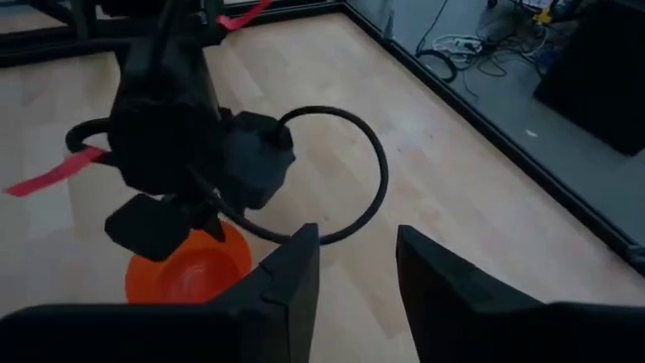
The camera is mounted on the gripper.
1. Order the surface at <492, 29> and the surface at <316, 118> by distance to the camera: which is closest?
The surface at <316, 118>.
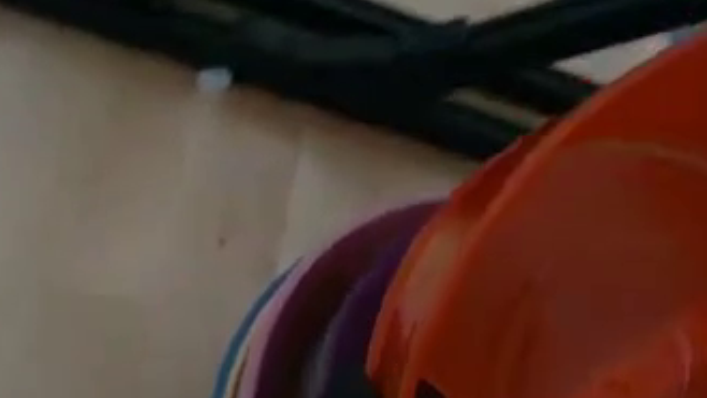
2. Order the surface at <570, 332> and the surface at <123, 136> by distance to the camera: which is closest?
The surface at <570, 332>.
